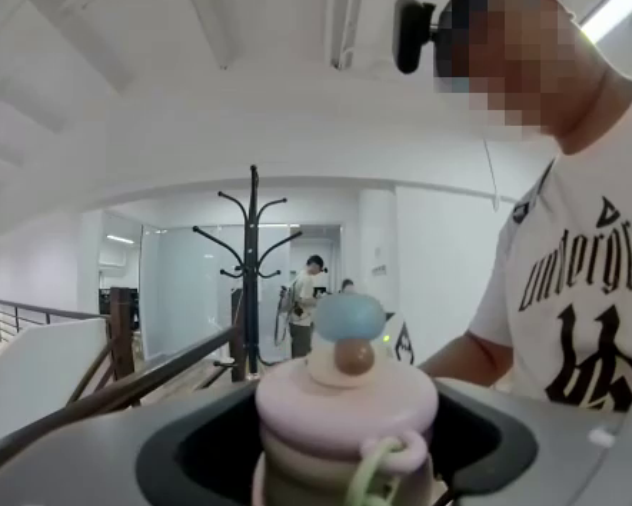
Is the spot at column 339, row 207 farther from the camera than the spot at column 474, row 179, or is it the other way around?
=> the spot at column 339, row 207
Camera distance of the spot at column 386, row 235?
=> approximately 1.98 meters
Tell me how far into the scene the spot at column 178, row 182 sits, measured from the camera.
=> approximately 1.74 meters
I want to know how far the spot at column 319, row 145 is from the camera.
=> approximately 1.74 meters
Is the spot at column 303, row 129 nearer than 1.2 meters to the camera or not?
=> no
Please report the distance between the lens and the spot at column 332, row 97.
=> approximately 1.83 meters
